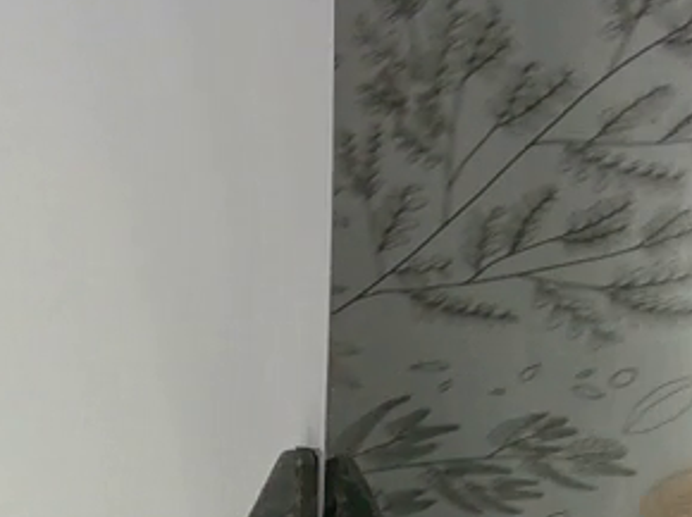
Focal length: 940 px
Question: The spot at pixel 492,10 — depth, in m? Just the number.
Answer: 0.206

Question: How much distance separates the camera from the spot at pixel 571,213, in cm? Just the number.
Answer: 21.1

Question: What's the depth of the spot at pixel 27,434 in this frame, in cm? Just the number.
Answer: 24.0

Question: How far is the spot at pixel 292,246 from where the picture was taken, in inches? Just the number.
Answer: 8.7

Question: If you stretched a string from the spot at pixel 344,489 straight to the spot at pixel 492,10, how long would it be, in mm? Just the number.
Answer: 121

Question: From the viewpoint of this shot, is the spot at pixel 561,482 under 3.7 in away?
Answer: no

